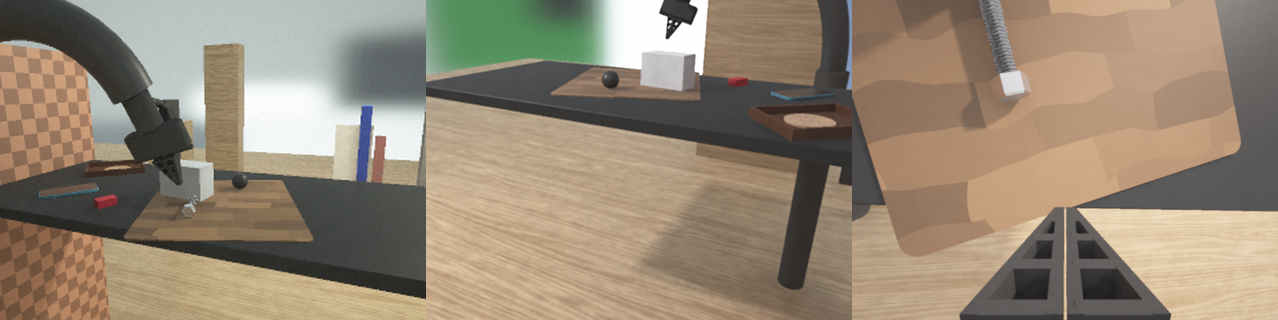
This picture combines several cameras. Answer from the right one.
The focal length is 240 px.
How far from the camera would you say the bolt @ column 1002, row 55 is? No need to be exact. approximately 18 cm
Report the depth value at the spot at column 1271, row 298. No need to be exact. approximately 132 cm
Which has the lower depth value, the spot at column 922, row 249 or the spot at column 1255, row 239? the spot at column 922, row 249
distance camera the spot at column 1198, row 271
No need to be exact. approximately 118 cm
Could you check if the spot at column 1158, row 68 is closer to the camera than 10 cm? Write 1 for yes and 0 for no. 0
